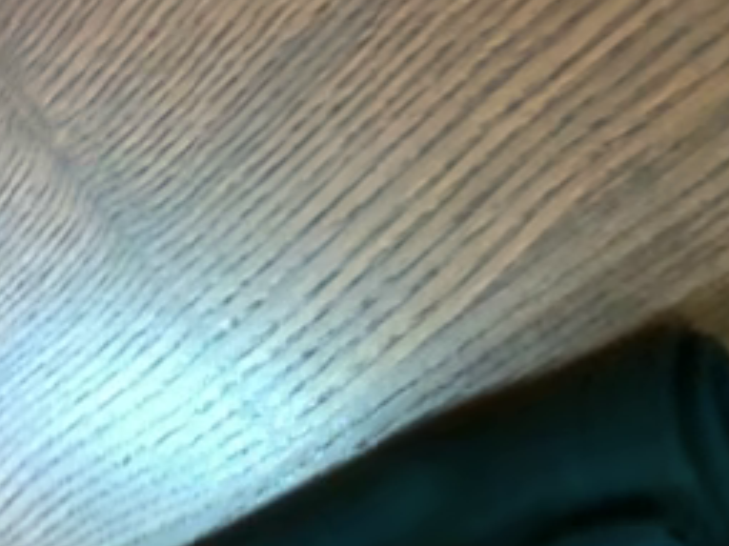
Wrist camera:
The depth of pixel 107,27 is 172 millimetres.
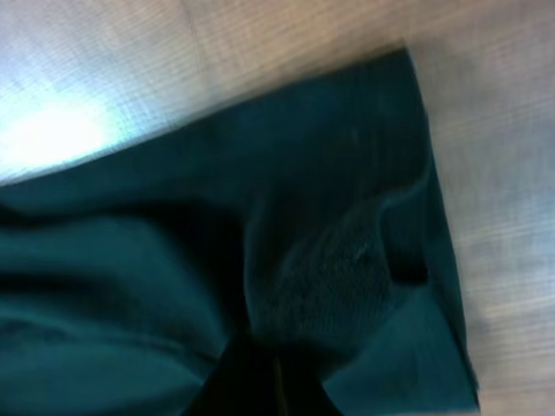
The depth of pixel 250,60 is 160 millimetres.
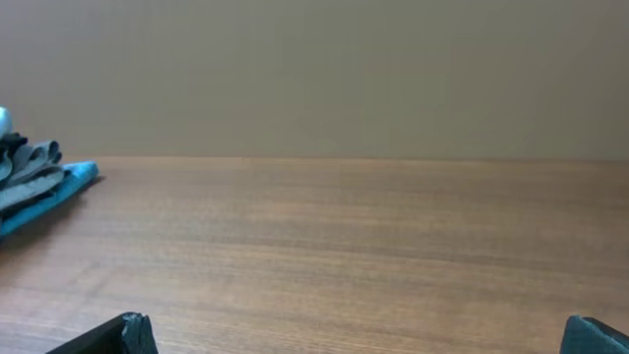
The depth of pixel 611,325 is 307 millimetres.
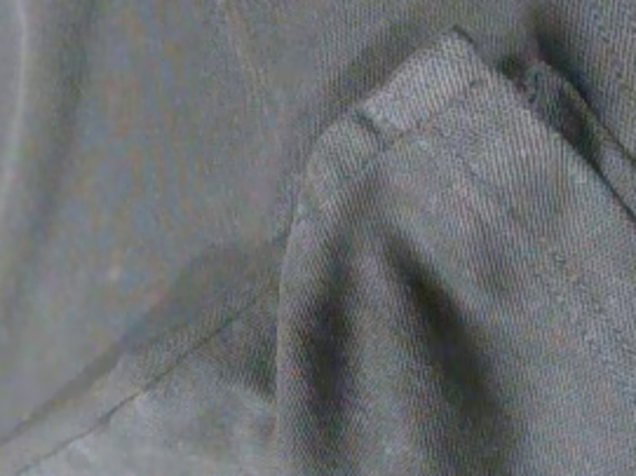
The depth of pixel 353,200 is 169 millimetres.
